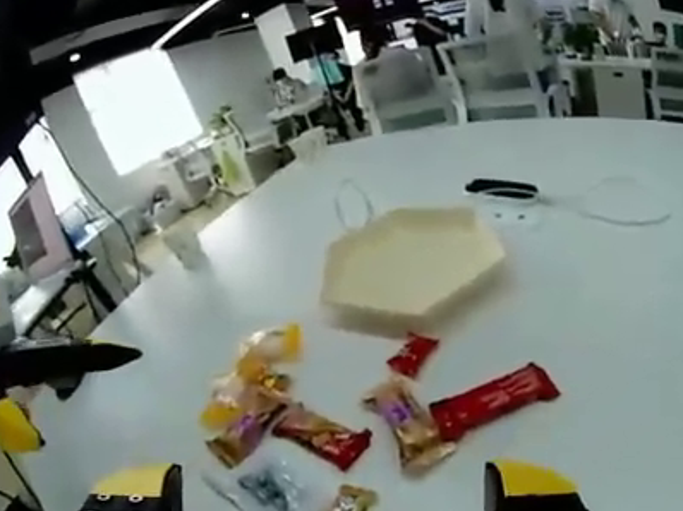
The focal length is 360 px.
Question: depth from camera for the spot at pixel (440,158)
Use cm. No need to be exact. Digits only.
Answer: 73

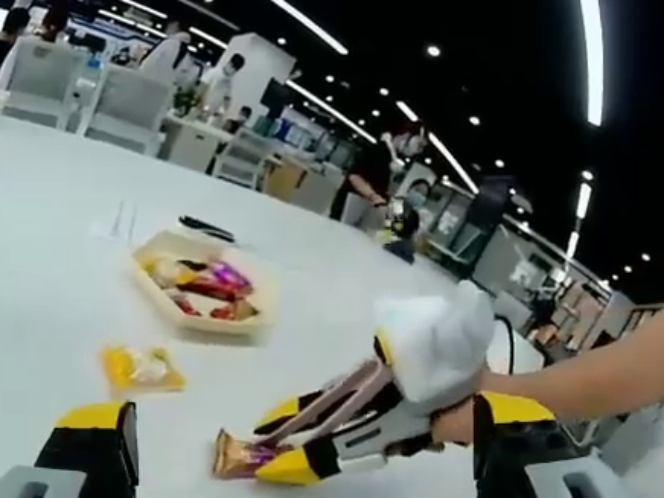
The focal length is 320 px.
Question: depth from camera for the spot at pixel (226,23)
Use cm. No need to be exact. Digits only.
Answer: 435

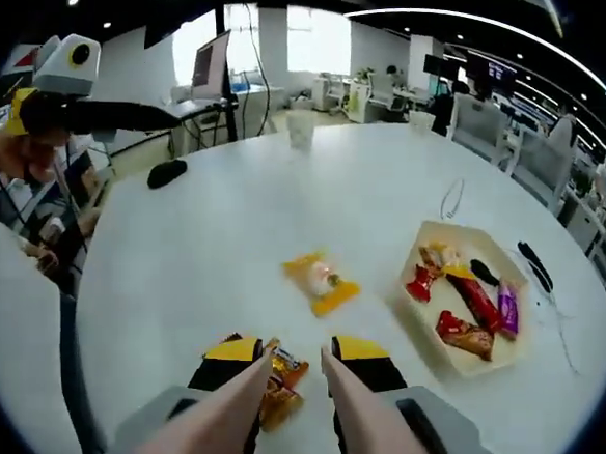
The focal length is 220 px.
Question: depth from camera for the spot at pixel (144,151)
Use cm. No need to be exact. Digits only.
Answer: 274

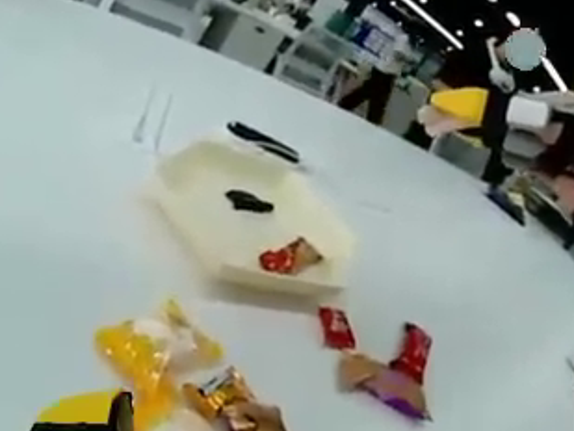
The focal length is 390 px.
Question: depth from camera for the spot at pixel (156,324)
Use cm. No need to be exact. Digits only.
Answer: 22

